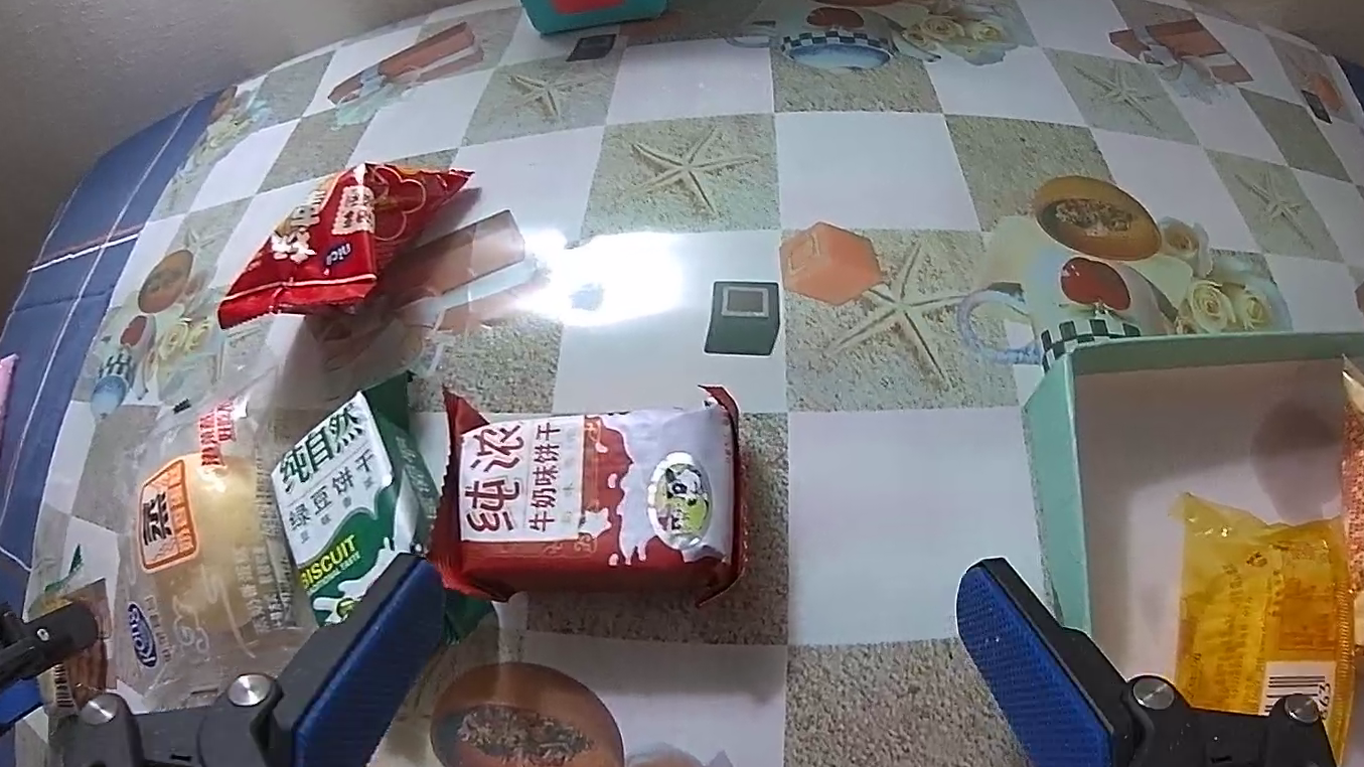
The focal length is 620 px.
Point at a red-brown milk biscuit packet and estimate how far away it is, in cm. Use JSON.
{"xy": [595, 504], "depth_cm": 13.3}
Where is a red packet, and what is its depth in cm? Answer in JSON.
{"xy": [343, 248], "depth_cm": 16.7}
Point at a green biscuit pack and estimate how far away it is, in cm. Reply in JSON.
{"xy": [343, 504], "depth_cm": 14.1}
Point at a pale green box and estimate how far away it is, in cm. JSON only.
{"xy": [1189, 373], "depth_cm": 13.2}
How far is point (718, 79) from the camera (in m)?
0.23
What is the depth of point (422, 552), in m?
0.13
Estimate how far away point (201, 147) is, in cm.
29.5
